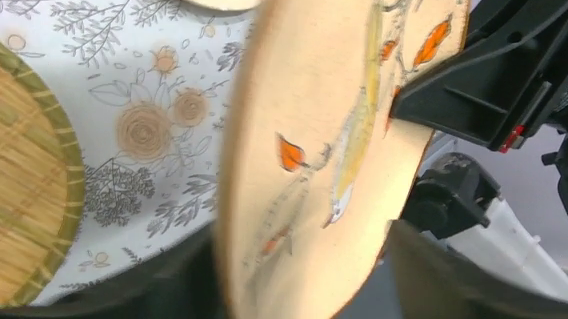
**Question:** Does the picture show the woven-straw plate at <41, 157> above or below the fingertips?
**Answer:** above

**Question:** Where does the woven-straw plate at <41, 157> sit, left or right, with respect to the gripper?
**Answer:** left

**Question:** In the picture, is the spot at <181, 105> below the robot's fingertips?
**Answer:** no

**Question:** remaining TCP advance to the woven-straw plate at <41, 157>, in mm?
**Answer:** around 66 mm

